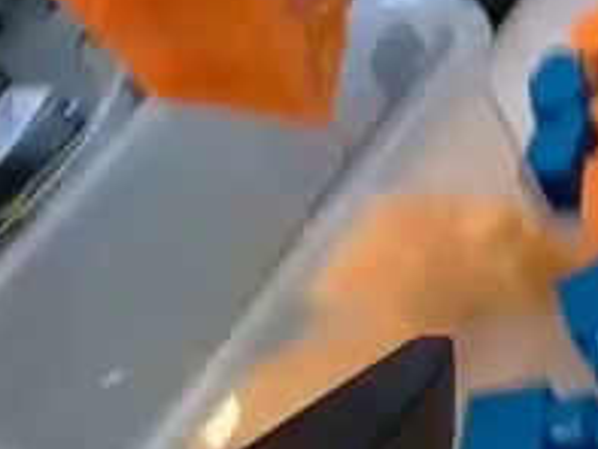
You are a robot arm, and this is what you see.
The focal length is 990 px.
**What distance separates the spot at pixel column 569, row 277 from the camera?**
42.9 centimetres

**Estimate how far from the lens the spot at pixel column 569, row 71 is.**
53.7 centimetres

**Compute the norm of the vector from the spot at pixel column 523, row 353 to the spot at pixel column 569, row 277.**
4.8 centimetres

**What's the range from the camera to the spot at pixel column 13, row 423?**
49.1 centimetres

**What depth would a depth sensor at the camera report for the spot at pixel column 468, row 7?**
39.9 centimetres

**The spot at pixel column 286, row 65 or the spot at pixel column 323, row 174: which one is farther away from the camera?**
the spot at pixel column 323, row 174

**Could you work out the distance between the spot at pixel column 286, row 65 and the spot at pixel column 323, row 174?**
46.2 centimetres

